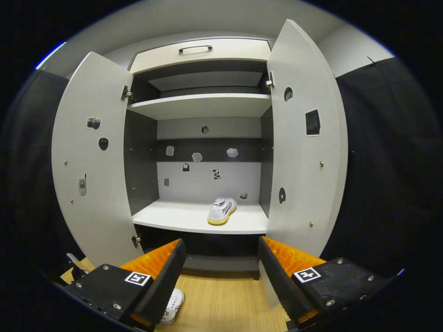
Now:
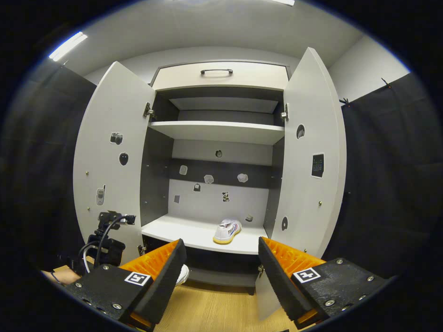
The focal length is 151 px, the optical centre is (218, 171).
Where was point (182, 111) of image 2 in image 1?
[163, 92]
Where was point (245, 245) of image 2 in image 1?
[242, 224]
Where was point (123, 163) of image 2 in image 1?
[103, 148]
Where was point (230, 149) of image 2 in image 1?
[216, 125]
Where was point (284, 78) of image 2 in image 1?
[267, 50]
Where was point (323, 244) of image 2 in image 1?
[333, 213]
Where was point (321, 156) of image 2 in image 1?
[315, 112]
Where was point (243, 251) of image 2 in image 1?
[241, 231]
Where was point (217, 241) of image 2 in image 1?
[212, 222]
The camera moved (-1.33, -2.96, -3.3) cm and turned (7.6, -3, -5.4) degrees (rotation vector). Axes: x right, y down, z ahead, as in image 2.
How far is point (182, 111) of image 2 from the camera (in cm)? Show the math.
Match in image 1: (163, 92)
Lens distortion: too large to triangulate
Estimated depth ~ 74.8 cm
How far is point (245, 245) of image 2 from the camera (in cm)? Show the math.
Match in image 1: (242, 224)
Lens distortion: too large to triangulate
Estimated depth ~ 49.3 cm
